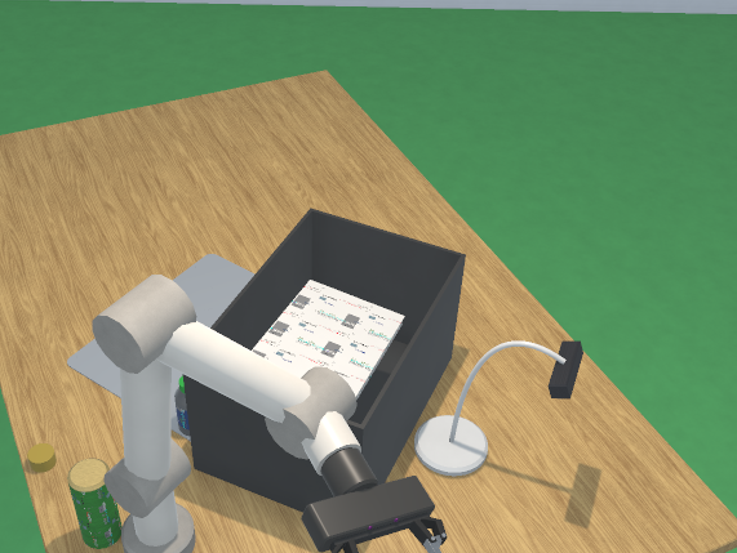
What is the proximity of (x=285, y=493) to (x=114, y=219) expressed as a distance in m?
0.751

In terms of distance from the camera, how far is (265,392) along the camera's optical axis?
1047 mm

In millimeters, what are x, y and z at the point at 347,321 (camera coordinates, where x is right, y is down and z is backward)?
(-30, 66, -1408)

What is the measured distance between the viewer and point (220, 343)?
1.026 meters

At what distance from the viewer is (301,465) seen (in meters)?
1.280

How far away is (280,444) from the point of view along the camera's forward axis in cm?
110.3

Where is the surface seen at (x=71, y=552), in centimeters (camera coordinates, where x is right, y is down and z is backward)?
(-39.8, 37.0, -128.4)

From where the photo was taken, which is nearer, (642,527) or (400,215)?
(642,527)

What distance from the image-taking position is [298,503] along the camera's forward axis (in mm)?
1336

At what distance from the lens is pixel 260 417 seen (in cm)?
125.3

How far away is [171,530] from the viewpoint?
1.252 metres

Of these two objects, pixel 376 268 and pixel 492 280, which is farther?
pixel 492 280

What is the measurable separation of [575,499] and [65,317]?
88.3 centimetres

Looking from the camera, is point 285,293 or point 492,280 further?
point 492,280

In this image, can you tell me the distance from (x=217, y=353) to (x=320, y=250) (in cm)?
56.2

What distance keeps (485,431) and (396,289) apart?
0.263m

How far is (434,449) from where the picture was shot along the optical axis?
1.423 metres
